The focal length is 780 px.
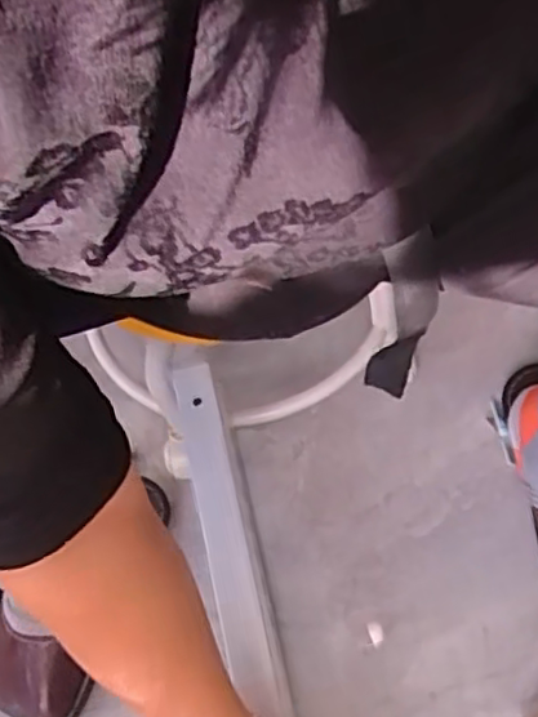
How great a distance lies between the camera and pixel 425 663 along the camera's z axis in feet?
1.965

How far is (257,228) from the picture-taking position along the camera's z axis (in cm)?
29.2

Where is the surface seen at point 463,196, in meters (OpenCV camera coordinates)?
(0.092, -0.075, 0.372)

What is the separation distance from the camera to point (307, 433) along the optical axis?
717 mm

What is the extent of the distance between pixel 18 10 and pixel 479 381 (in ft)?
1.907

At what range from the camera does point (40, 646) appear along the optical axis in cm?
61.4

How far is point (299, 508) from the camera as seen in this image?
68.6cm

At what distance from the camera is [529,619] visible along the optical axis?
599 mm

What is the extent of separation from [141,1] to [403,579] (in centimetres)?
52.4

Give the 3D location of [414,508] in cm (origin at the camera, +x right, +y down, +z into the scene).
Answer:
(12.8, 13.3, 66.6)

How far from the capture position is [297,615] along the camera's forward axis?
636 mm

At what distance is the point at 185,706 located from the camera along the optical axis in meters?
0.422

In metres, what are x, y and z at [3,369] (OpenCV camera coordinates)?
(-0.093, 0.006, 0.296)

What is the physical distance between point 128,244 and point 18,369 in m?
0.066

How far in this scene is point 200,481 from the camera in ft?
1.925

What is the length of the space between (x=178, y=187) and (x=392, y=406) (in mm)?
483
